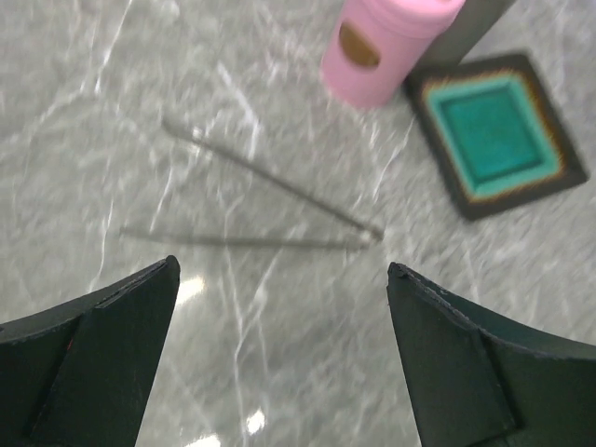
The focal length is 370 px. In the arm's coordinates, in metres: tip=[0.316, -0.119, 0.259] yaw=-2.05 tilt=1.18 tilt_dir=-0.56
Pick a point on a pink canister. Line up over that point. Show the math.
Pink canister: at (382, 36)
Where the gripper would land: (246, 308)
Offset right in the image: about 0.110 m
Offset up in the image: about 0.255 m
Image right, in the arm's axes = (cos(yaw), sin(yaw)) = (cos(-2.05), sin(-2.05)) = (-0.461, -0.887)
Image up, in the arm's axes = (-sin(yaw), cos(yaw)) = (0.887, -0.461)
Move = offset right * image right + offset up * image up = 0.110 * (-0.461, -0.887) + 0.255 * (0.887, -0.461) = (0.175, -0.215) m
Goal = tip + move = (0.316, -0.119) + (0.175, -0.215) = (0.491, -0.334) m
Distance to move = sqrt(0.175^2 + (-0.215)^2) = 0.277 m
Lined up before moving (within 0.02 m)? 0.277 >= 0.02, so no
